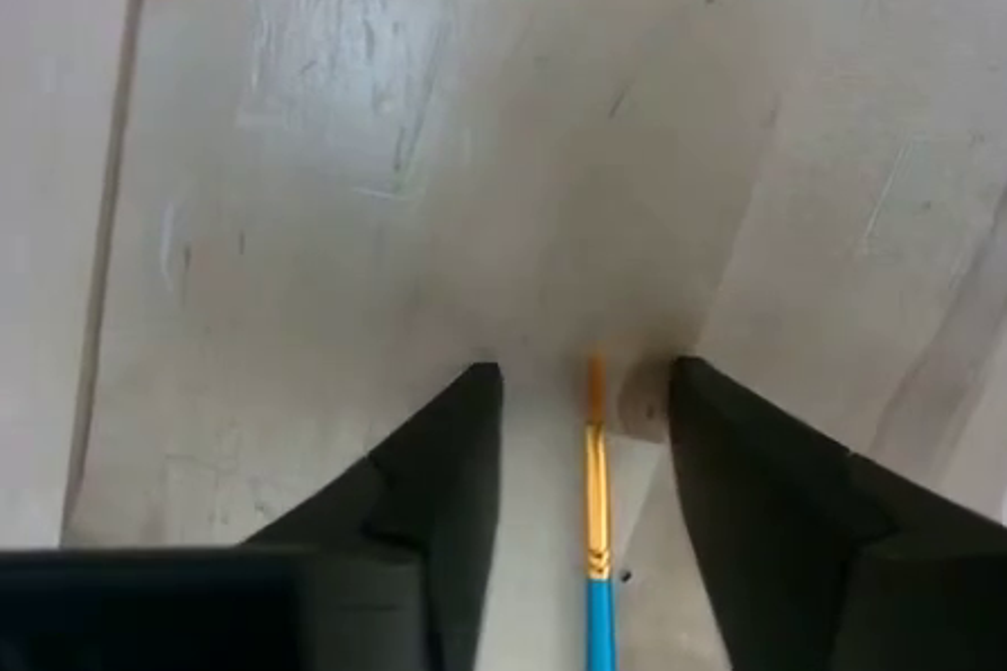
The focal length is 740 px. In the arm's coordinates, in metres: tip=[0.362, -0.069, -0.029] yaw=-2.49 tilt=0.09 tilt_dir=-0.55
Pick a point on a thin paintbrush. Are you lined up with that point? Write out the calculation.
Thin paintbrush: pixel (595, 555)
Where the gripper would land: (601, 404)
Offset right in the picture: about -0.002 m
Offset up in the picture: about -0.009 m
Picture right, in the arm's axes = (cos(yaw), sin(yaw)) = (cos(-2.49), sin(-2.49)) = (-0.795, -0.606)
Picture up, in the arm's axes = (-sin(yaw), cos(yaw)) = (0.606, -0.795)
Move = offset right * picture right + offset up * picture up = -0.002 * (-0.795, -0.606) + (-0.009) * (0.606, -0.795) = (-0.004, 0.008) m
Target = tip + move = (0.362, -0.069) + (-0.004, 0.008) = (0.358, -0.061) m
Length of the move = sqrt((-0.004)^2 + 0.008^2) = 0.009 m
Lined up (within 0.02 m)? 0.009 < 0.02, so yes
